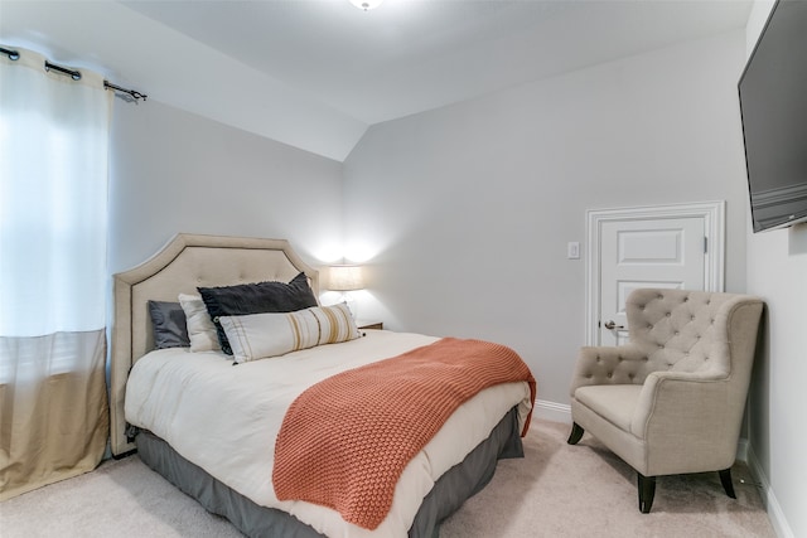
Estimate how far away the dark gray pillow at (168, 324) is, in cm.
247.9
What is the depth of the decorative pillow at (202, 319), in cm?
240.0
